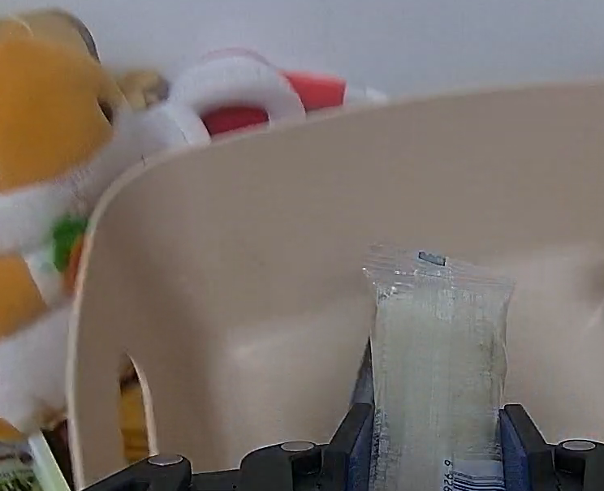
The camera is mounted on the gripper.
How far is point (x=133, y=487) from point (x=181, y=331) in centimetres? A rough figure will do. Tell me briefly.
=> Estimated: 19 cm.
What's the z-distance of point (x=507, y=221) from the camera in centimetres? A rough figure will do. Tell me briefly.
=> It's about 30 cm away.
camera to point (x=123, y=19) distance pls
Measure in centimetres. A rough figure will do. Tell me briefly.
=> It's about 38 cm away.
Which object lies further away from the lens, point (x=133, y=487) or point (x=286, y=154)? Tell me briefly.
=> Looks like point (x=286, y=154).
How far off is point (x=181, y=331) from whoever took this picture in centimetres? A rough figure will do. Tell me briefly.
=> Maybe 28 cm.
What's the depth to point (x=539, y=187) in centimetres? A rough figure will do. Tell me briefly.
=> 29 cm.
